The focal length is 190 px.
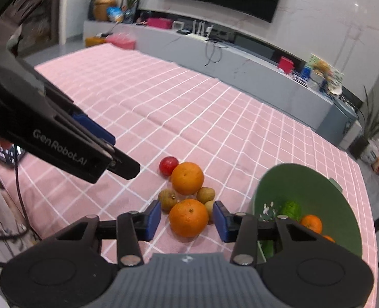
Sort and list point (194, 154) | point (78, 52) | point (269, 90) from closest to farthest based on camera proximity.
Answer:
point (194, 154), point (78, 52), point (269, 90)

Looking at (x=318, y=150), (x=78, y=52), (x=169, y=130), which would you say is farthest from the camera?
(x=78, y=52)

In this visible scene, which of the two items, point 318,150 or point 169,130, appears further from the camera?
point 318,150

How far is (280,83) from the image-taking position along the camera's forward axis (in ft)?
4.610

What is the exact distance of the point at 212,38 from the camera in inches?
62.85

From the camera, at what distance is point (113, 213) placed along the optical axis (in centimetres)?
21.8

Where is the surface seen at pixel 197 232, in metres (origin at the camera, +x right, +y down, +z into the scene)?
(0.009, 0.089, 0.204)

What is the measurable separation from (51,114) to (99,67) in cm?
55.0

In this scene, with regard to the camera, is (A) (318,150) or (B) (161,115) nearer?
(B) (161,115)

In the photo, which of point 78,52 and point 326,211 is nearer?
point 326,211

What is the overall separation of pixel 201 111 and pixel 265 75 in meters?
1.303

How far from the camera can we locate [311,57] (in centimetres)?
132.5

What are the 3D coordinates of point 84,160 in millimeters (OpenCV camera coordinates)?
(-57, 3, 93)

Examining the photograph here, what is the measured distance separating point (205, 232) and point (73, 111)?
0.663 ft

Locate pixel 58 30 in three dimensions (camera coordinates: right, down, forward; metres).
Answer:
(-1.792, -1.733, 1.762)

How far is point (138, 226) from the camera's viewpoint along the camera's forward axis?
0.092m

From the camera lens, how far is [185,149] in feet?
1.070

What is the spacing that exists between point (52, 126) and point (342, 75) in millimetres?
2012

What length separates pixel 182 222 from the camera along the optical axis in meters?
0.200

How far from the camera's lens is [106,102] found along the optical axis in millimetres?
379

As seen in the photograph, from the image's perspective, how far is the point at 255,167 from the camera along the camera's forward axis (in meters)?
0.333

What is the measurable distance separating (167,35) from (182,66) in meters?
0.350

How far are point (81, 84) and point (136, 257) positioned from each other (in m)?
0.491
